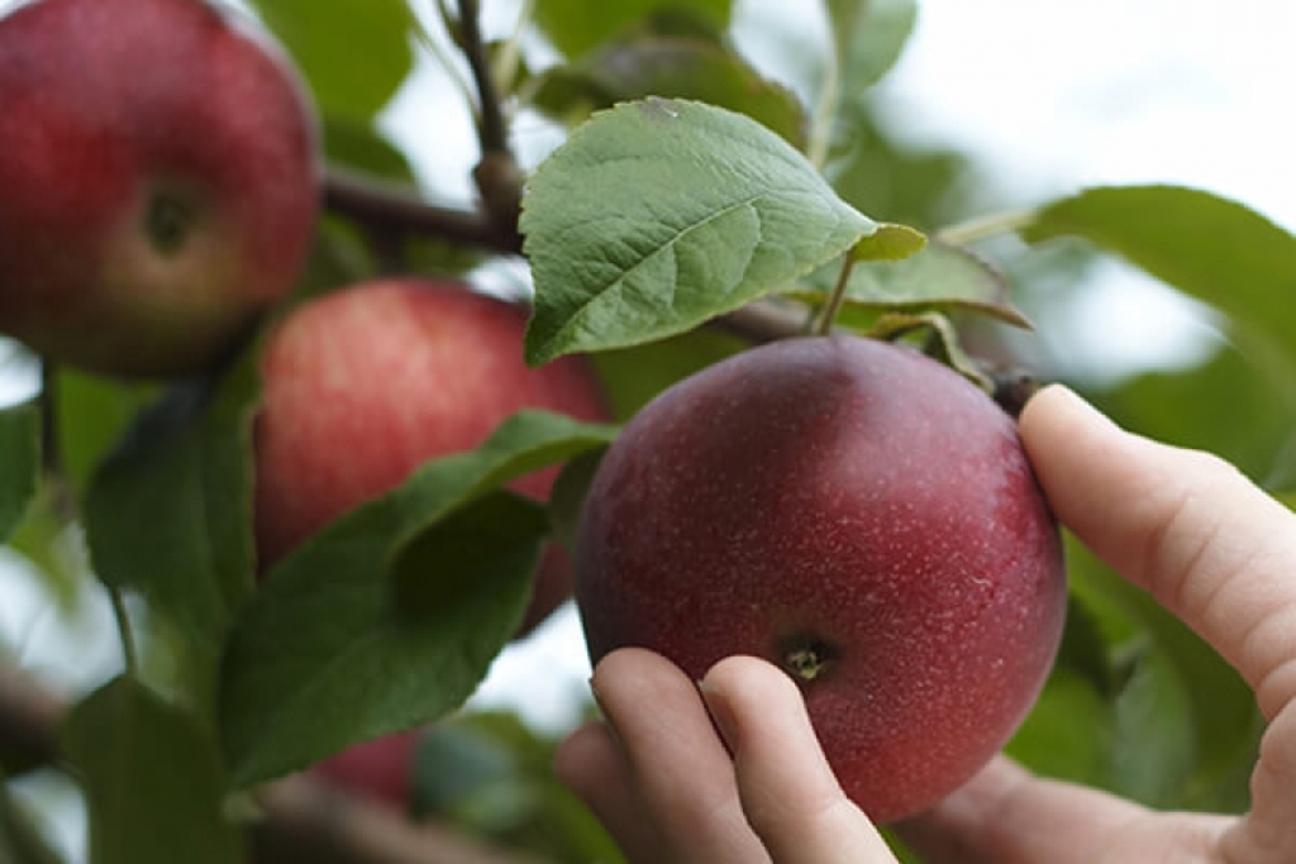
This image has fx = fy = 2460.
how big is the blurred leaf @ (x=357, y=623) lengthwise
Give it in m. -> 0.081 m.
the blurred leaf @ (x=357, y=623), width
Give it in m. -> 0.036 m.
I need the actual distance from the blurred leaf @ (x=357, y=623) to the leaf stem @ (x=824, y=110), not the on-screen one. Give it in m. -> 0.130 m.
